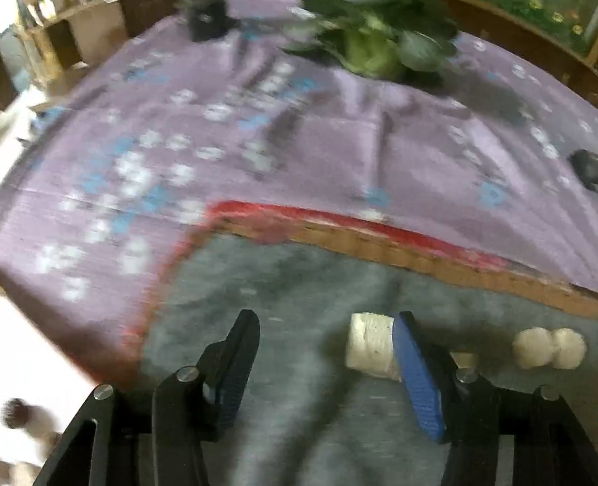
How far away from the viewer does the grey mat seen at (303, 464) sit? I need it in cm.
The grey mat seen at (303, 464) sits about 11.3 cm away.
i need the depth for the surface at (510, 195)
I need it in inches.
That's 7.3 in.
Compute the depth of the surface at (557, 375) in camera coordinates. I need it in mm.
It's about 124 mm away.
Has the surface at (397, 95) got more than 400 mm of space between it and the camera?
no
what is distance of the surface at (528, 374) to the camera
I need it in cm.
12.7 cm.
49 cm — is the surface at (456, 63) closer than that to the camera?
yes
